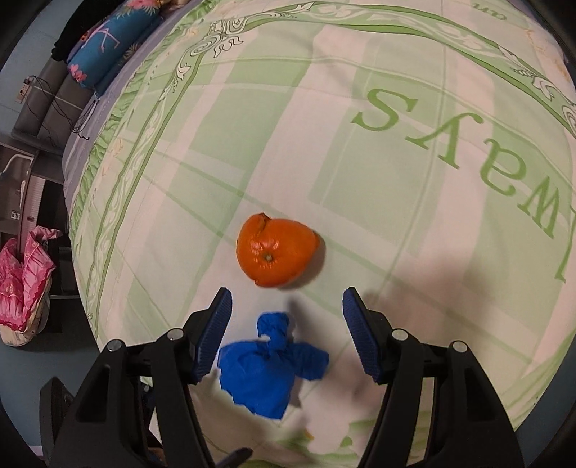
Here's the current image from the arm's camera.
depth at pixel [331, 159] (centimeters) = 17.3
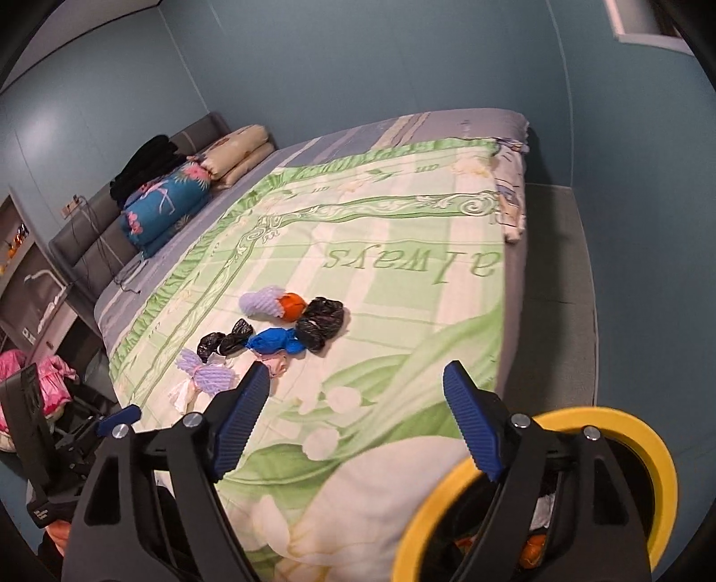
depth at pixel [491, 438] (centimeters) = 7.0
